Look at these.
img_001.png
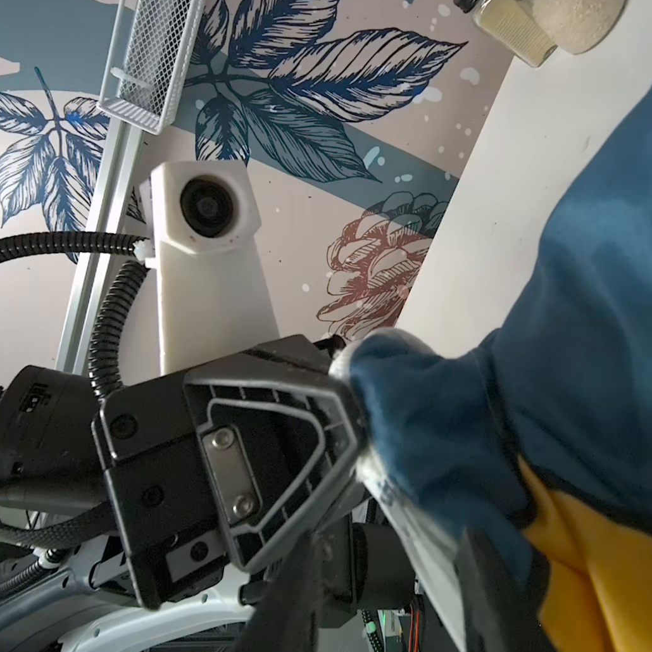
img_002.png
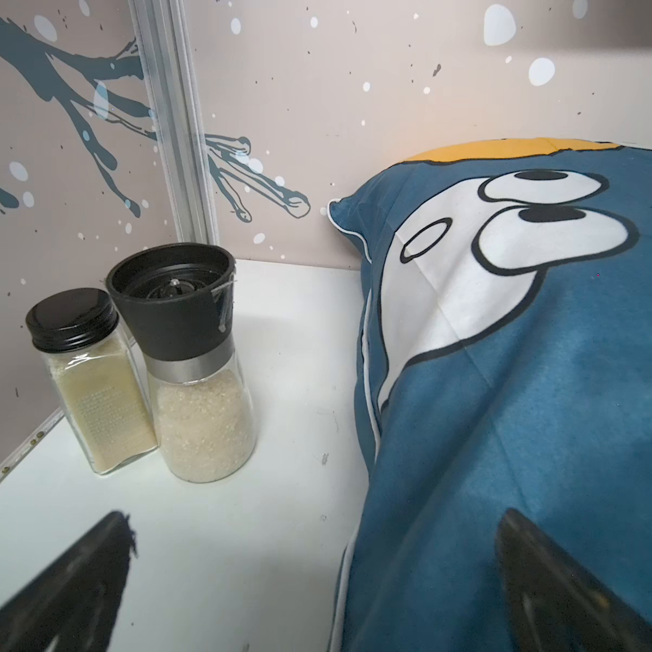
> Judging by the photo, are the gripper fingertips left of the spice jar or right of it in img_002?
right
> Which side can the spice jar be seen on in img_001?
right
